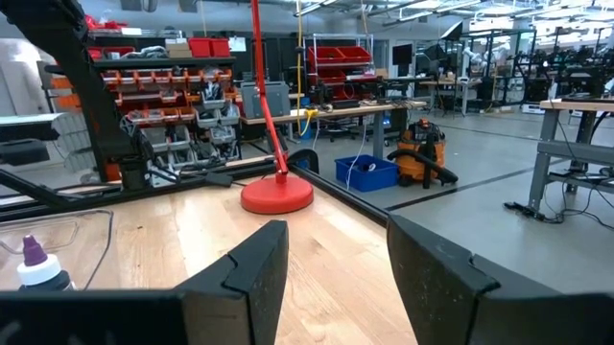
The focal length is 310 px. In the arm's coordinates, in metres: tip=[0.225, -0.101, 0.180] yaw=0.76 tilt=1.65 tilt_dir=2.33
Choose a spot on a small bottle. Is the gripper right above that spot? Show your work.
Small bottle: pixel (43, 277)
Spot straight below the gripper: below the image
Error right in the image ≈ -0.244 m
Error up in the image ≈ 0.124 m
Image right, in the arm's axes = (cos(yaw), sin(yaw)) = (cos(0.76), sin(0.76)) = (0.725, 0.689)
Image up, in the arm's axes = (-sin(yaw), cos(yaw)) = (-0.689, 0.725)
Move = error right · image right + error up · image up = -0.244 · (0.725, 0.689) + 0.124 · (-0.689, 0.725) = (-0.262, -0.078) m
Goal = tip + move = (0.225, -0.101) + (-0.262, -0.078) = (-0.037, -0.179) m
Length of the move = √((-0.262)² + (-0.078)²) = 0.273 m
Lined up (within 0.02 m)? 0.273 ≥ 0.02, so no
